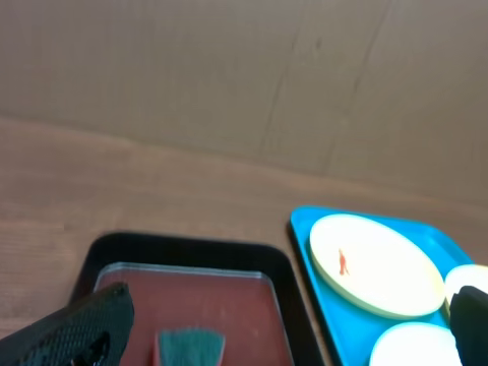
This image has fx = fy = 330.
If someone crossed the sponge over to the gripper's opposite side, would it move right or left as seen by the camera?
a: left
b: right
b
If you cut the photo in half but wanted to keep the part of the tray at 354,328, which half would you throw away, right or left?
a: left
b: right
a
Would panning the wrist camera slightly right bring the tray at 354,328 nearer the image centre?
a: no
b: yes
b
